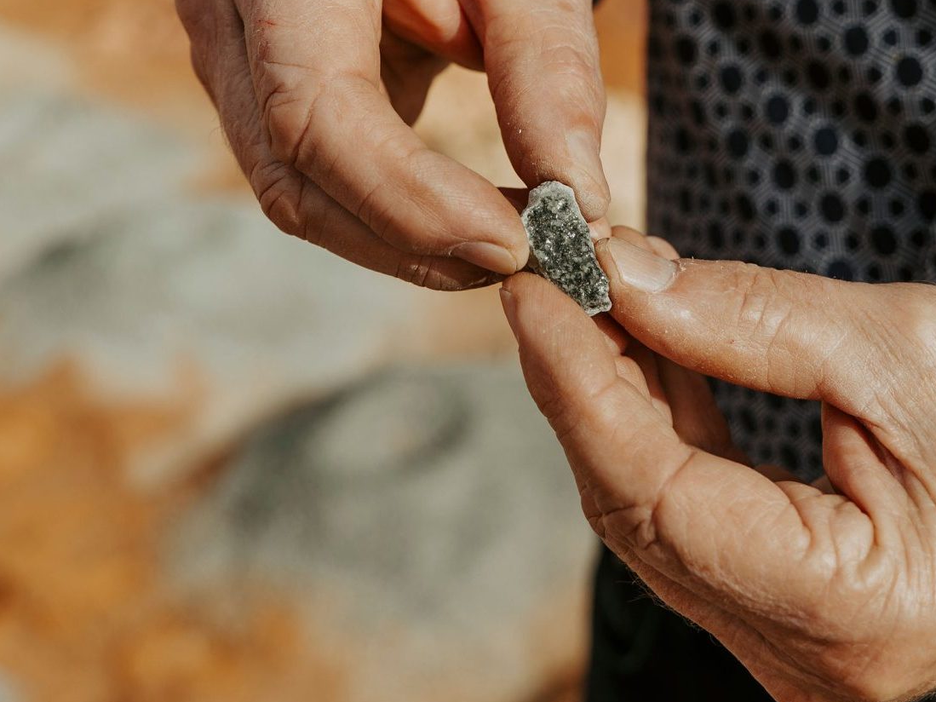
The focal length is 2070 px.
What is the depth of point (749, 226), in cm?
57.3
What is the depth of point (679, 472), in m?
0.45
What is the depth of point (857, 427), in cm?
46.4
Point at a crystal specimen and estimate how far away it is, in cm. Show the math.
Pixel: (564, 246)
Edge pixels: (536, 187), (594, 314)
Size in the image = √((594 - 536)² + (314 - 187)²) = 140 px
Real size ≈ 3.3 cm
Distance from the camera = focal length · real size / size in the image = 2070 · 3.3 / 140 = 48.8 cm
